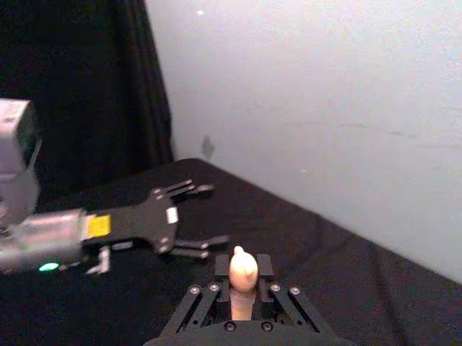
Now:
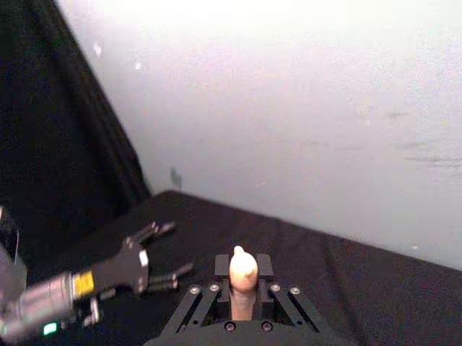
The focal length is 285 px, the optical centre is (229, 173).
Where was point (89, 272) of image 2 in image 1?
[107, 216]
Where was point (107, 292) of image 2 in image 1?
[122, 243]
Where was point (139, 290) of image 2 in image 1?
[161, 250]
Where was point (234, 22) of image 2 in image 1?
out of view
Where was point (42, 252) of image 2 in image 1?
[52, 191]
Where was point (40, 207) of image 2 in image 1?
[61, 144]
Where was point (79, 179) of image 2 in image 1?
[106, 126]
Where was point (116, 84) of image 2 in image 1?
[168, 33]
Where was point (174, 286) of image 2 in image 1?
[202, 255]
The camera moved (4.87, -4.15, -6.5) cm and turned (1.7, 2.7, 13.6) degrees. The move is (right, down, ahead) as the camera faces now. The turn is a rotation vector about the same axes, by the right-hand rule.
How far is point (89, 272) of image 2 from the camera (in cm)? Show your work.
Same point in image 1: (107, 216)
Lens distortion: small
Without the rotation = (107, 216) rotated by (-1.7, -2.7, -13.6) degrees = (105, 256)
Disparity in x = 105 - 89 = 16 px
Pixels from centre = 105 - 229 = -124 px
Depth = (focal length × move right - pixels from centre × move ahead) / disparity = (285 × 4.87 - (-124) × (-6.5)) / 16 = (1387.95 - 806) / 16 = 581.95 / 16 = 36.4 cm
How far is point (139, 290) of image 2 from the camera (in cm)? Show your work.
Same point in image 1: (161, 250)
Lens distortion: small
Without the rotation = (161, 250) rotated by (-1.7, -2.7, -13.6) degrees = (168, 276)
Disparity in x = 168 - 139 = 29 px
Pixels from centre = 168 - 229 = -61 px
Depth = (focal length × move right - pixels from centre × move ahead) / disparity = (285 × 4.87 - (-61) × (-6.5)) / 29 = (1387.95 - 396.5) / 29 = 991.45 / 29 = 34.2 cm
